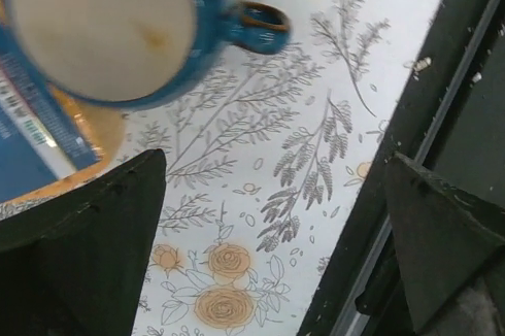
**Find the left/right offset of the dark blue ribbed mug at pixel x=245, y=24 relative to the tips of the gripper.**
1.1 cm to the left

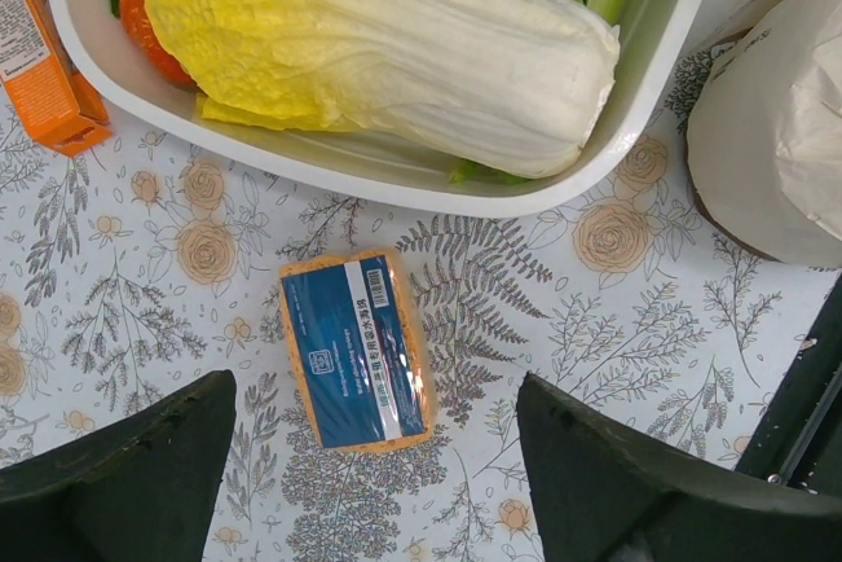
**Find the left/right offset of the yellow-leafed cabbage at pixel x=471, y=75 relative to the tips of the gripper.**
3.6 cm to the right

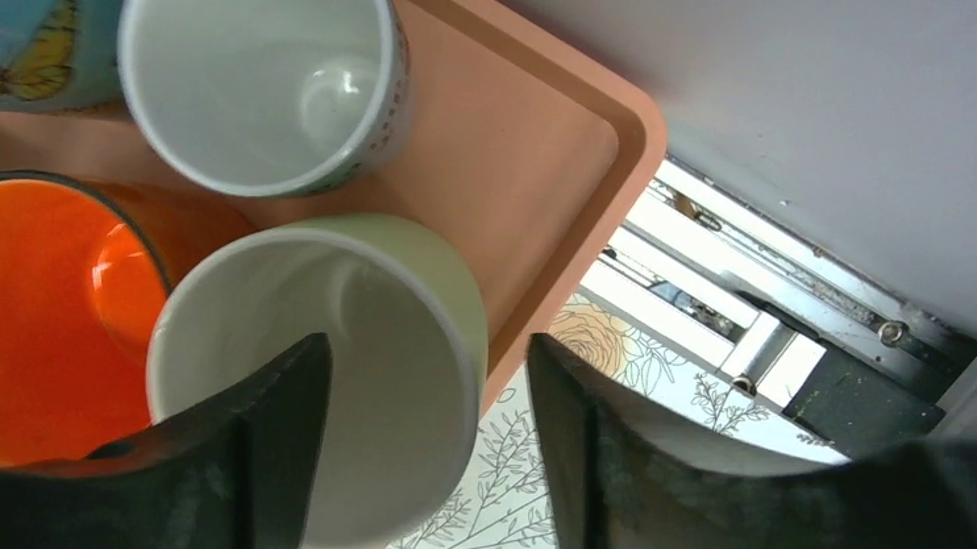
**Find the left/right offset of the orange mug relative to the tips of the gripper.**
13.7 cm to the left

